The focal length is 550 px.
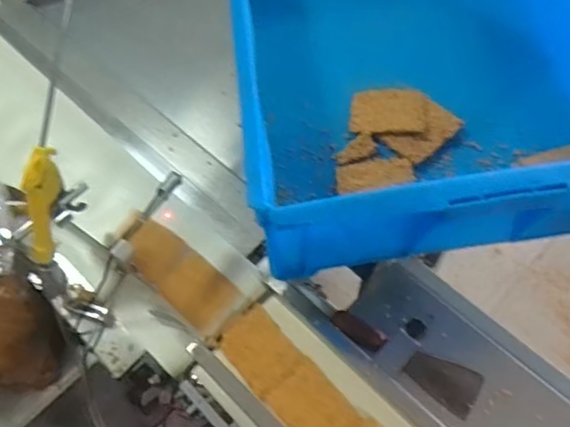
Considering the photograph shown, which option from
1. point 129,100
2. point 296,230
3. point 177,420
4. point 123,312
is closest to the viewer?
point 296,230

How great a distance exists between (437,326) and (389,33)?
16.72 inches

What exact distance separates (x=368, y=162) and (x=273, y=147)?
116 mm

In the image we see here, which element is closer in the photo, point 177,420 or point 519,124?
point 519,124

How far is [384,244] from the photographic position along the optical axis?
1.818ft

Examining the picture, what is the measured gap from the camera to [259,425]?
0.58 m

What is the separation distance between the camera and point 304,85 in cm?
71.2

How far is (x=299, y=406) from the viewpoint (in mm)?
602

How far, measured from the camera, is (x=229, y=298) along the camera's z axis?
673mm

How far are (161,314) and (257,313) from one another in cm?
11.6

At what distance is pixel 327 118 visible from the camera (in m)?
0.70

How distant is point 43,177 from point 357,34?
1.534 ft

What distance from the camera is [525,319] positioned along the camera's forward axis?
1.38 metres

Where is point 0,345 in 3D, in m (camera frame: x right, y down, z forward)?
(-0.354, 0.164, 0.678)

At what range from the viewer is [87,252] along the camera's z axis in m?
0.74

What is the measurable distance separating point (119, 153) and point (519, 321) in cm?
106.8

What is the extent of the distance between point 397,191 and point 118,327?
15.64 inches

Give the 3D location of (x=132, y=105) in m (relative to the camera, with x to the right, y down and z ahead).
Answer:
(-0.230, -0.162, 0.821)

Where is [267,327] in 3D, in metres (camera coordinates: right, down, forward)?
(-0.021, 0.136, 0.649)

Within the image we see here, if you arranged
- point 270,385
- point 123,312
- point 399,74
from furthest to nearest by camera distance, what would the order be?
point 399,74 > point 123,312 > point 270,385

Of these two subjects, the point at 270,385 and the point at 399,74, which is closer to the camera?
the point at 270,385

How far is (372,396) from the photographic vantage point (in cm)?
60.1

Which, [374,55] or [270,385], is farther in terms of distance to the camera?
[374,55]
